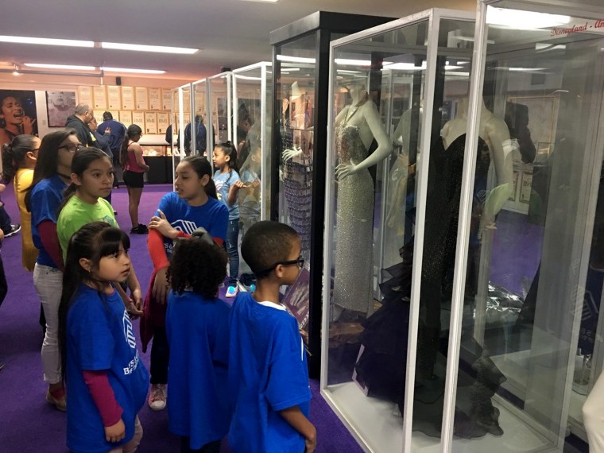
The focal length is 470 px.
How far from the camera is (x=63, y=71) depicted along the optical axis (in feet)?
36.5

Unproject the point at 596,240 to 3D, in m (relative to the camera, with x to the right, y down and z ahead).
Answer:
(1.26, 0.06, 2.02)

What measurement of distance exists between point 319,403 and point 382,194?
122 cm

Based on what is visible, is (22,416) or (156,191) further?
(156,191)

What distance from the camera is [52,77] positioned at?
1162 cm

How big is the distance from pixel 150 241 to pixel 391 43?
57.2 inches

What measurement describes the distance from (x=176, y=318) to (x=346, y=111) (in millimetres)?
1430

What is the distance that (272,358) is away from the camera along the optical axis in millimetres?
1327

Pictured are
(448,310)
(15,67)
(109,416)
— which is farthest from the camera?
(15,67)

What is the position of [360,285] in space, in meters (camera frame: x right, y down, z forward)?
(0.33, 0.34, 2.71)

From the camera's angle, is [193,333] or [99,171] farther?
[99,171]

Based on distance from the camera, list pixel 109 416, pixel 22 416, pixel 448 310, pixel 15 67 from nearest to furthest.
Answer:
pixel 109 416 → pixel 448 310 → pixel 22 416 → pixel 15 67

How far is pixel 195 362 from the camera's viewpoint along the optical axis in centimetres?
176

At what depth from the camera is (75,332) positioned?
163 centimetres

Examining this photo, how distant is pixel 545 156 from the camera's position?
195 cm

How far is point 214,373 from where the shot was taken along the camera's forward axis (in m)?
1.80

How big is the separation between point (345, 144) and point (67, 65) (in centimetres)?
949

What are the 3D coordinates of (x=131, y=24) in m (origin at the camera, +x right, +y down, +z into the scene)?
(-1.86, -2.21, 5.17)

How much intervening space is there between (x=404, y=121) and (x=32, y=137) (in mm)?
2562

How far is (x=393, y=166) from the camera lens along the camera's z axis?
247cm

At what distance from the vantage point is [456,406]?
189 cm

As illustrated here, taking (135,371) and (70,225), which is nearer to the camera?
(135,371)

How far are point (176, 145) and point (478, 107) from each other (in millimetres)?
7854
